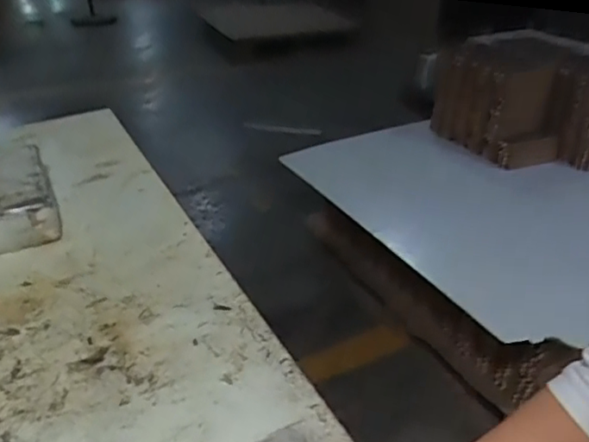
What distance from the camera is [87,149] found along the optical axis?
1.060 meters

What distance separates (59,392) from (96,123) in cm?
57.5

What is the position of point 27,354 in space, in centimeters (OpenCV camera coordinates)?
(-28.5, 14.2, 63.7)

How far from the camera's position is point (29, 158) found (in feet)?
3.022

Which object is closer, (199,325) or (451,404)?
(199,325)

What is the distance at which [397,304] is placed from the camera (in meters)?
1.831

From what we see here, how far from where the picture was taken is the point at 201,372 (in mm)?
600

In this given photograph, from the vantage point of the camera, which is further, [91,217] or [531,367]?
[531,367]

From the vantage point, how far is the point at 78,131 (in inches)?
41.19

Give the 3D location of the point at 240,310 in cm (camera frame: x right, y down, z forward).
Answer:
(-6.4, 10.5, 69.3)

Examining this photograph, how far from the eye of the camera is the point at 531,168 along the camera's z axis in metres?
1.648

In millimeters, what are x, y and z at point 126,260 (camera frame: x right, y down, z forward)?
(-220, 51, 777)

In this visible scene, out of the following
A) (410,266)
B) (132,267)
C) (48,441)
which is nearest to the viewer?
(48,441)

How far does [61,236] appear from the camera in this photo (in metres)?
0.849

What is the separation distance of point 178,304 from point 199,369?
4.54 inches

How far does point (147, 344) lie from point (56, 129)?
0.564 m

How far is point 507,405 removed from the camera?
1501 millimetres

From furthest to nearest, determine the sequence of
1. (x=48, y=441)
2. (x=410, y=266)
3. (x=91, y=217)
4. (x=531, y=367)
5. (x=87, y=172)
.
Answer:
1. (x=410, y=266)
2. (x=531, y=367)
3. (x=87, y=172)
4. (x=91, y=217)
5. (x=48, y=441)

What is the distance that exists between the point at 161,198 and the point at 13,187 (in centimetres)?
21.0

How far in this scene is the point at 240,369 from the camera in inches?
23.63

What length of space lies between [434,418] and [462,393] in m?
0.107

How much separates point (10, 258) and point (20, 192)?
93mm
